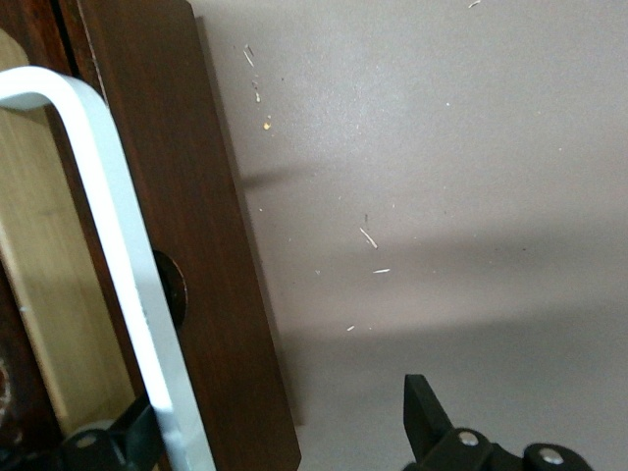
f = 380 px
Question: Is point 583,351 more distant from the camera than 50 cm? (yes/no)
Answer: No.

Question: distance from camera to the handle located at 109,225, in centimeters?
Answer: The camera is 11.3 cm from the handle located at 109,225.

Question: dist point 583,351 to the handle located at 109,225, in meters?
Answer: 0.270 m or so.

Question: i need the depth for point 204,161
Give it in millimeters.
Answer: Looks like 221 mm.

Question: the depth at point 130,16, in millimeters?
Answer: It's 175 mm away.

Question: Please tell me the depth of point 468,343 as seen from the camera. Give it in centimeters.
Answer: Estimated at 25.0 cm.

